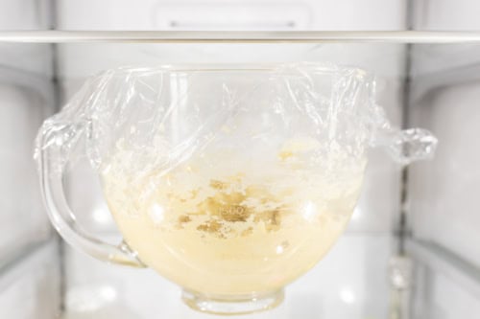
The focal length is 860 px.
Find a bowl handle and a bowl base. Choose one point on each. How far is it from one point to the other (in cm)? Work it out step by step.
Bowl handle: pixel (61, 207), depth ~ 73.0 cm
Bowl base: pixel (232, 303), depth ~ 72.2 cm
Gap in the image plane ~ 16.6 cm
Depth gap = 73.0 - 72.2 = 0.8 cm
Distance = sqrt(gap in the image plane**2 + depth gap**2) = sqrt(16.6**2 + 0.8**2) = 16.6 cm
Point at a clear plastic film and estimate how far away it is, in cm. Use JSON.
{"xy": [227, 164], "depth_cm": 67.0}
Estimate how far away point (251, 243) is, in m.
0.68
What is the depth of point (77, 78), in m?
0.88
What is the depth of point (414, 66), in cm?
88.7
